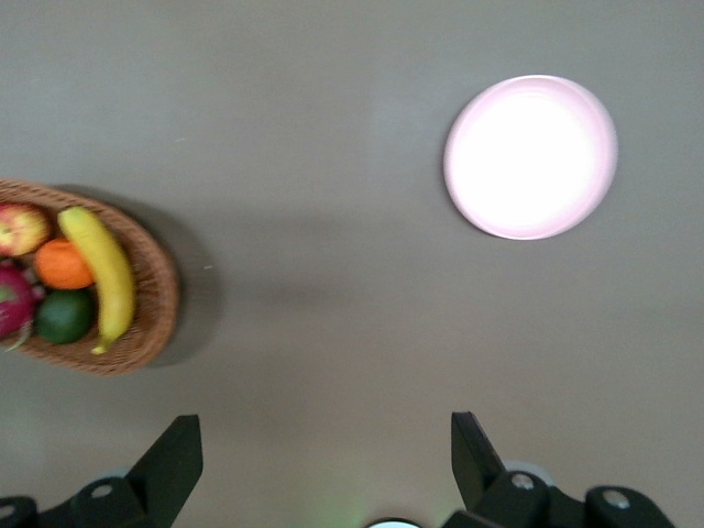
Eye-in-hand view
Seen from the camera, point 79,347 lies further off than point 415,58 by about 9 cm.
Relative to the camera, point 354,145 sits at a depth of 56 cm.
The distance between the lens and point 143,472 is 11 cm.
The direct distance between point 415,58 and point 59,444 works out to 82 cm.
The range from the camera to point 59,444 is 71 cm.
Point 484,119 sits 52 cm from the camera.
Point 549,68 is at a depth of 51 cm.
